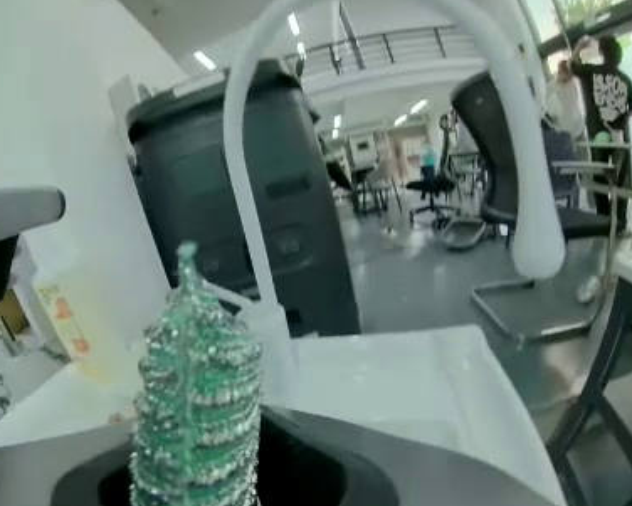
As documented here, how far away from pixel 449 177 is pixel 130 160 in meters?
2.801

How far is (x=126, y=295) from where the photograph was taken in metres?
0.449

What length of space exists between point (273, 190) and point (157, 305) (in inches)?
16.70

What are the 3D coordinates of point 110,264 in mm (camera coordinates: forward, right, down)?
(420, -428, 14)

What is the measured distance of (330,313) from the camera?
778 millimetres

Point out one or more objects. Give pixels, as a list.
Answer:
- green scrubber [197,431]

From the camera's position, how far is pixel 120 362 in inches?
12.85

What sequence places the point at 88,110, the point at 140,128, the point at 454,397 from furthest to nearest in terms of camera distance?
1. the point at 140,128
2. the point at 88,110
3. the point at 454,397

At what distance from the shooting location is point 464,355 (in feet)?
0.933

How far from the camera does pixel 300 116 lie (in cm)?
65.0

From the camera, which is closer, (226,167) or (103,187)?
(103,187)

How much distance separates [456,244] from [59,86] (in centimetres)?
228.3

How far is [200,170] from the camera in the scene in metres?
0.605

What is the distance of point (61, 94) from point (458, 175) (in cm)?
311.9

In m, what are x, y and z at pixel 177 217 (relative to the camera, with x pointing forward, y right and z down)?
(0.612, -0.363, -0.105)

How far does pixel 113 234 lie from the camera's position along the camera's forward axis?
44.8 cm

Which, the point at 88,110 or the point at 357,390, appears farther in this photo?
the point at 88,110

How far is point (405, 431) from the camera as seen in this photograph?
0.739 feet
